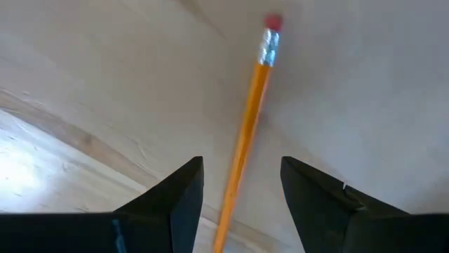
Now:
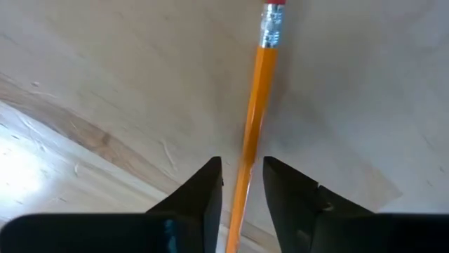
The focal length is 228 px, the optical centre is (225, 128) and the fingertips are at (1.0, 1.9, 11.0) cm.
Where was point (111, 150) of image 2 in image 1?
[94, 149]
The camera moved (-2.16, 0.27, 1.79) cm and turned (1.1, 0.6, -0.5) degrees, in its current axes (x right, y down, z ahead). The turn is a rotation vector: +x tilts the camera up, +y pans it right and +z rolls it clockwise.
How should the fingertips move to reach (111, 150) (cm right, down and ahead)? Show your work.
Same point in image 1: (94, 149)
Lens distortion: small
With the camera's turn undone = (94, 149) rotated by (-1.1, -0.6, 0.5) degrees = (90, 152)
Parallax in x = 90 - 111 = -21 px
Pixels from centre = 90 - 225 = -135 px
Depth = (focal length · move right - pixels from centre · move ahead) / parallax = (228 · (-2.16) - (-135) · 1.79) / (-21) = (-492.48 - (-241.65)) / (-21) = -250.83 / (-21) = 11.9 cm
Right of the camera = (x - centre x) · depth / focal length = (111 - 225) · 11.9 / 228 = -6.0 cm
Down from the camera = (y - centre y) · depth / focal length = (150 - 128) · 11.9 / 228 = 1.1 cm
From the fingertips = (right, down, depth) - fingertips = (-6.0, 1.1, 11.9) - (1.0, 1.9, 11.0) = (-7.0, -0.8, 0.9) cm
Would closing now pinch that exact spot? no
